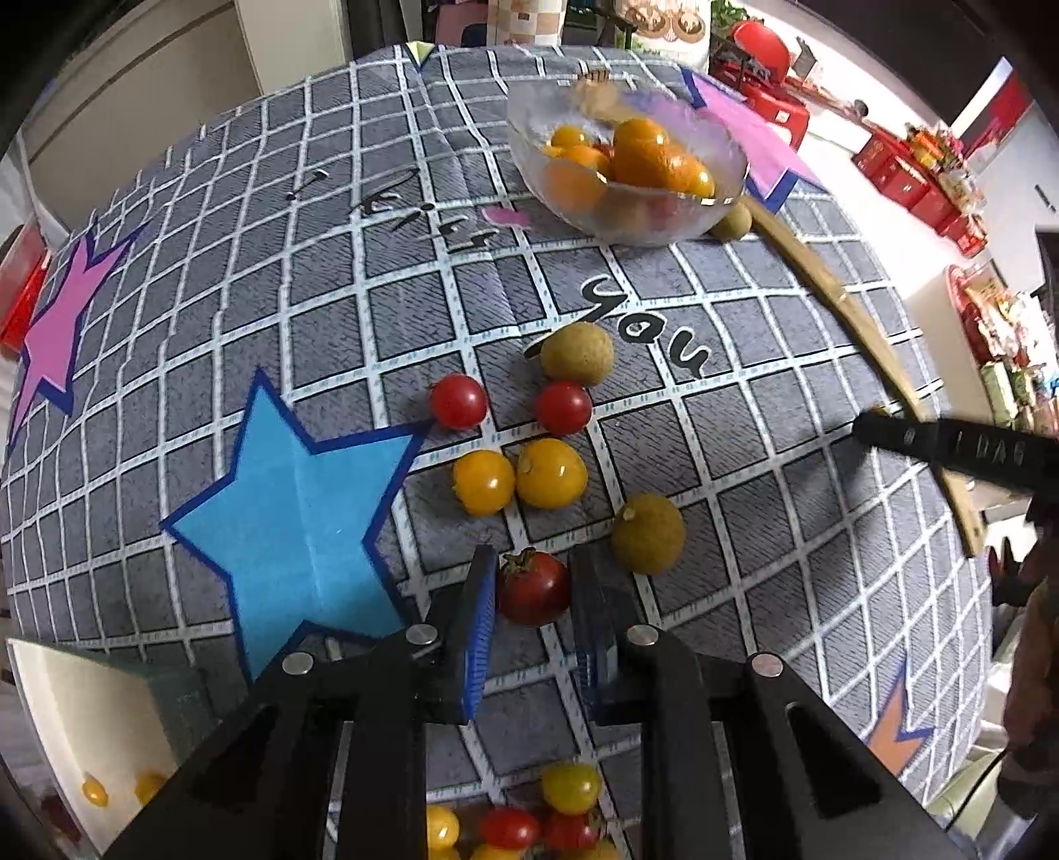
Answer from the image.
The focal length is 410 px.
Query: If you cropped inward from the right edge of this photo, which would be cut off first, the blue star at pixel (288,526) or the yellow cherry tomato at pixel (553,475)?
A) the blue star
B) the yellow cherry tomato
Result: B) the yellow cherry tomato
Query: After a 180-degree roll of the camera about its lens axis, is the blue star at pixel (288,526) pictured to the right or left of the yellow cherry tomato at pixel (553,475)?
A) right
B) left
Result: A) right
